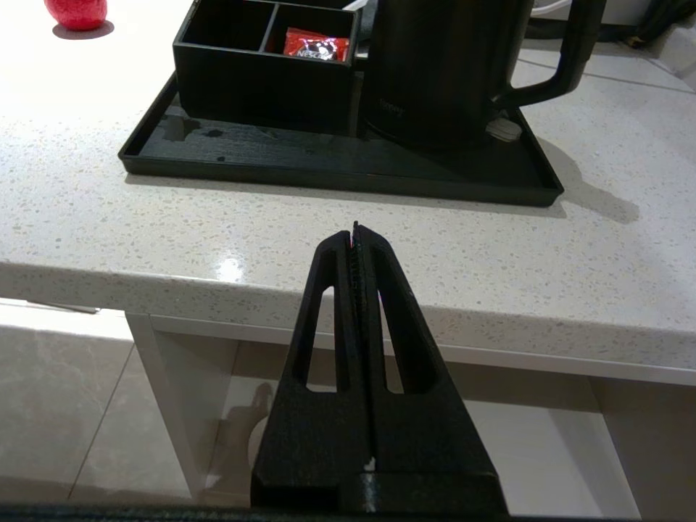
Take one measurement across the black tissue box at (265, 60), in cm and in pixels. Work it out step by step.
Real span ≈ 15.7 cm
Opposite edges: (173, 50), (353, 71)
Apparent span = √((353 − 173)² + (71 − 50)²) = 181 px
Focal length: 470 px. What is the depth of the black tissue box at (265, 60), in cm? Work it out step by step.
Depth = focal length × real span / apparent span = 470 × 15.7 / 181 = 40.8 cm
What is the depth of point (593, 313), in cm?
28.5
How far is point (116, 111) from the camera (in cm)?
42.5
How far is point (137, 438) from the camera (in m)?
1.127
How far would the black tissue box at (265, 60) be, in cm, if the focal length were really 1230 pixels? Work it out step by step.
Depth = focal length × real span / apparent span = 1230 × 15.7 / 181 = 106.7 cm
